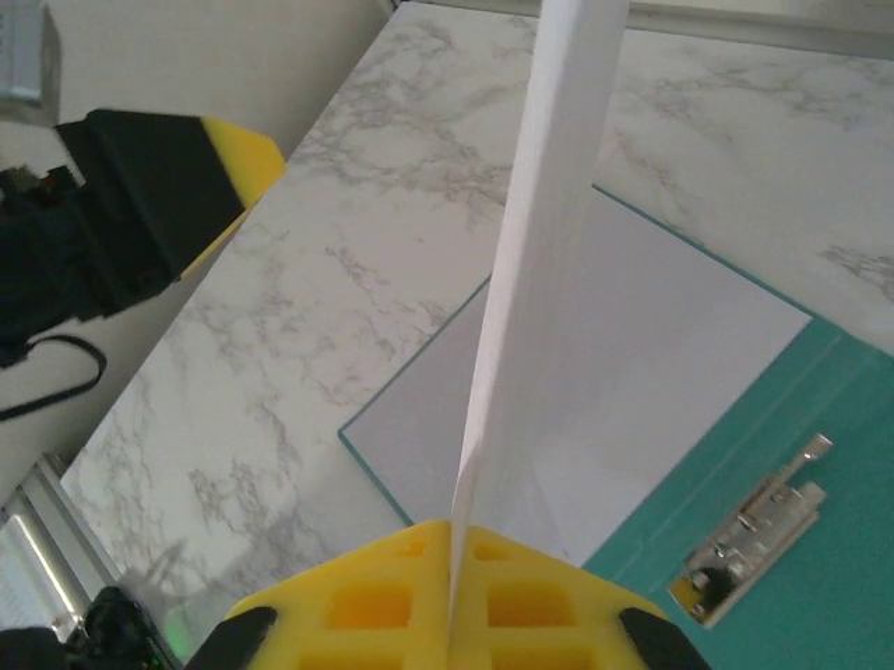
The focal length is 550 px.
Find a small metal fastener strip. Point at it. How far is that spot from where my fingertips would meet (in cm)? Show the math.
Where the fingertips would meet: pixel (450, 551), depth ≈ 9.3 cm
Small metal fastener strip: pixel (756, 532), depth ≈ 33.1 cm
Ahead = object depth − fingertip depth = 33.1 − 9.3 = 23.8 cm
Right of the fingertips ≈ 18.8 cm
Down from the fingertips ≈ 8.1 cm
Straight-line distance = √(ahead² + right² + down²) = √(23.8² + 18.8² + 8.1²) = 31.4 cm
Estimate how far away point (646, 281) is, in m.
0.423
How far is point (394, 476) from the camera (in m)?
0.448
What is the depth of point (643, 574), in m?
0.351
